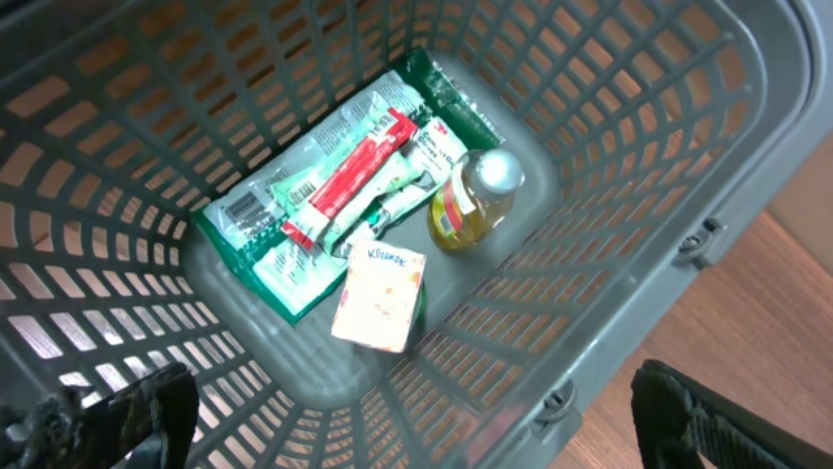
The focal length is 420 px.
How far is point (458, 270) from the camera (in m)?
0.420
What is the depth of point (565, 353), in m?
0.187
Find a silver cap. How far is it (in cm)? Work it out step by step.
Location: (499, 170)
Edges: (483, 156), (515, 188)
Apparent size = √((515 - 483)² + (188 - 156)²) = 45 px
True size ≈ 2.9 cm
Depth = focal length · true size / apparent size = 420 · 2.9 / 45 = 27.1 cm
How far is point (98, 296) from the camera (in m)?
0.251
